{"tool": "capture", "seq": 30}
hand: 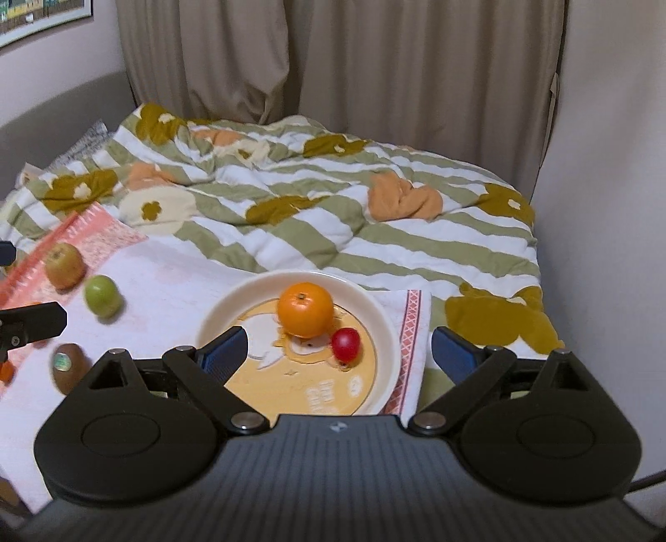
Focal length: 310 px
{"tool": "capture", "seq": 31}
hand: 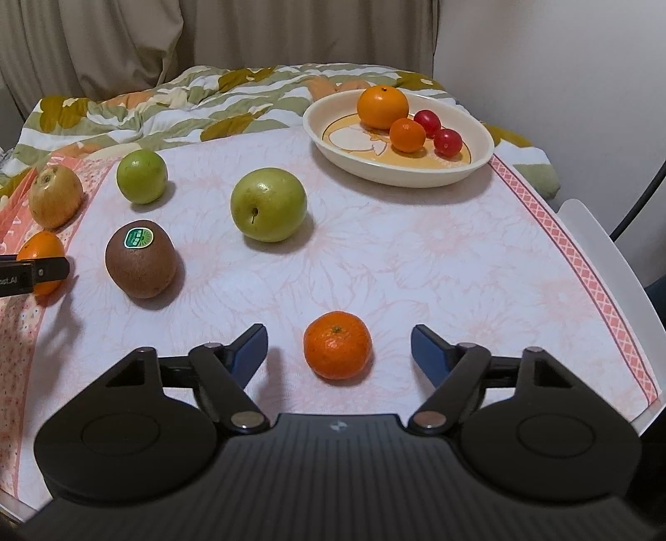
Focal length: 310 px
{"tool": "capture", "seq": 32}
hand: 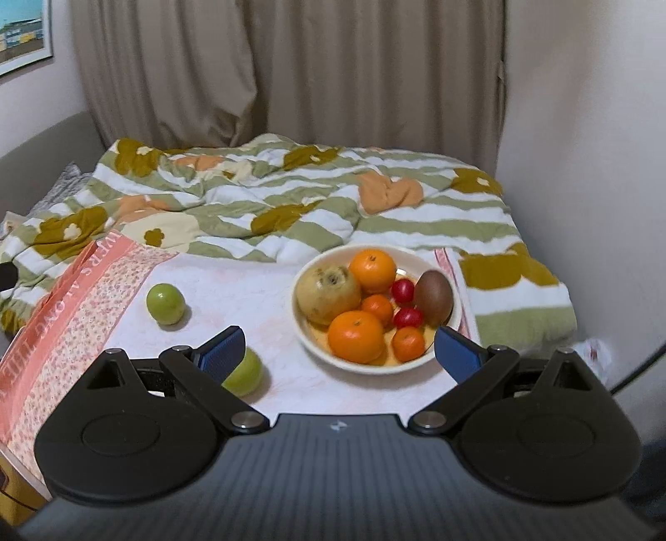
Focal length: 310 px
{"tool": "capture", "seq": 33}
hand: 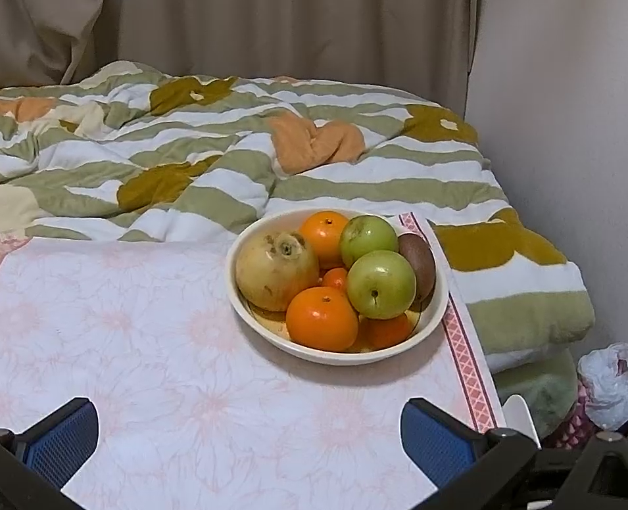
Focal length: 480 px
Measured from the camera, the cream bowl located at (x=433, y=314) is 41.5 cm away.
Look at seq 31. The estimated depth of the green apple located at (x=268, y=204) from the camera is 19.8 cm.
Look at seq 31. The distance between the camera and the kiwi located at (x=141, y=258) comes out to 17.1 cm.
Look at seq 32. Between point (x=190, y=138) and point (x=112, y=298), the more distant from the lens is point (x=190, y=138).
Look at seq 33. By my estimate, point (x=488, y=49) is 126.4 cm from the camera.
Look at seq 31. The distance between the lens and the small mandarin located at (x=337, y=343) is 14.0 cm.
